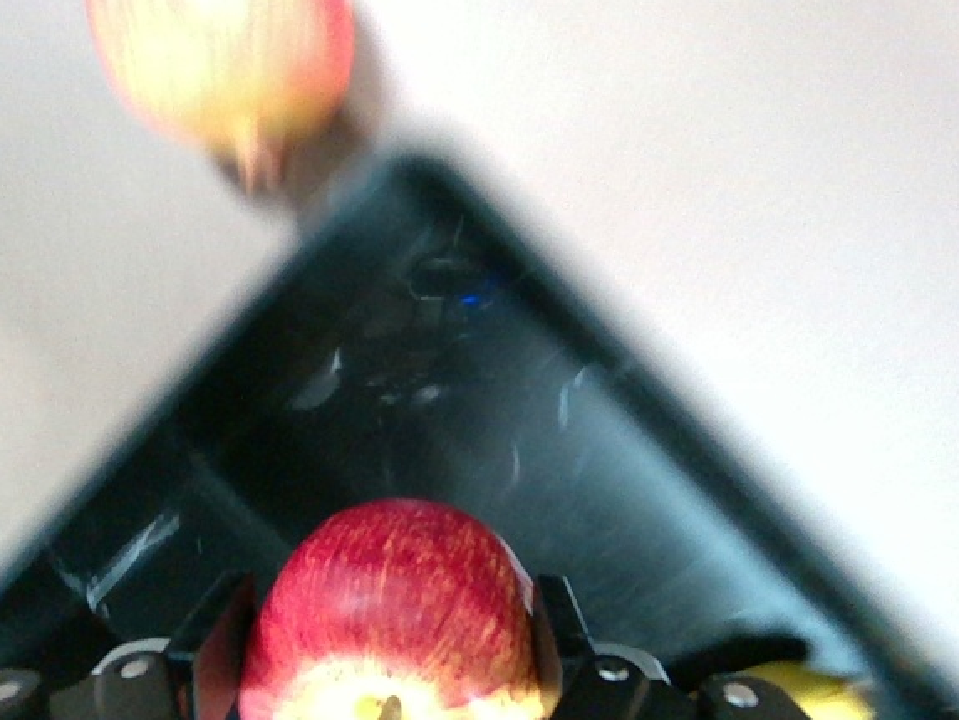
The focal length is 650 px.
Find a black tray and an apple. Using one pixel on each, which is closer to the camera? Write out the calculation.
Black tray: pixel (418, 360), depth: about 24.1 cm
Apple: pixel (391, 665), depth: about 12.5 cm
Depths: 12.5 < 24.1
Closer: apple
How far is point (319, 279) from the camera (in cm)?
24.0
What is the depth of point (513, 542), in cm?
24.8
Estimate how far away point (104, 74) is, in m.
0.237
